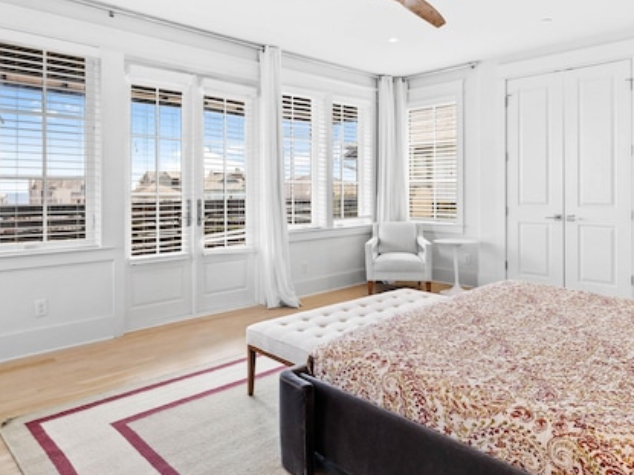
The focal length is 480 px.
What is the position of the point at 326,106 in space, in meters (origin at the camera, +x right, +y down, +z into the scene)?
(0.11, -1.58, 5.59)

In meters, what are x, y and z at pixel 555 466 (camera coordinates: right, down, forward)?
(0.67, 0.63, 1.40)

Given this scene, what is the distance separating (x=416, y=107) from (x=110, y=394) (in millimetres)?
4823

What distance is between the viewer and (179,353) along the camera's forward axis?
3663 mm

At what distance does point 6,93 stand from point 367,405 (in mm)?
3329

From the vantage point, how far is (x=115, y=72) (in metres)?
3.86

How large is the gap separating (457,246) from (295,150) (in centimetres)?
222

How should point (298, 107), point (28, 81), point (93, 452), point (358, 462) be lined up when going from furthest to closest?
point (298, 107), point (28, 81), point (93, 452), point (358, 462)

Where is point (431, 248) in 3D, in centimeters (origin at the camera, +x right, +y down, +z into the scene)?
(134, 11, 562)

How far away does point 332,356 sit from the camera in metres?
2.11

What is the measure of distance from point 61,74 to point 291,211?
8.71ft

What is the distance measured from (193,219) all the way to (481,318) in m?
2.95

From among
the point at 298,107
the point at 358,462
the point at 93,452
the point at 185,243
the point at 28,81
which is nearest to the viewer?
the point at 358,462

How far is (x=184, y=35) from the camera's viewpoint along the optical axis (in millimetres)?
4244

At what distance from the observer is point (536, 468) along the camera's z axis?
1.43 metres

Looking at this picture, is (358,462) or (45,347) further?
(45,347)

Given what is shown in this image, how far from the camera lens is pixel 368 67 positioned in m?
5.67

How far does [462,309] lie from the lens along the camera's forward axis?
8.64 feet

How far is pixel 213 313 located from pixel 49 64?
259cm

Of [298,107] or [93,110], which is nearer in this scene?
[93,110]

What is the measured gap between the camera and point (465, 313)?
255 centimetres

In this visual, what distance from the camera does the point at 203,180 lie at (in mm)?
4598
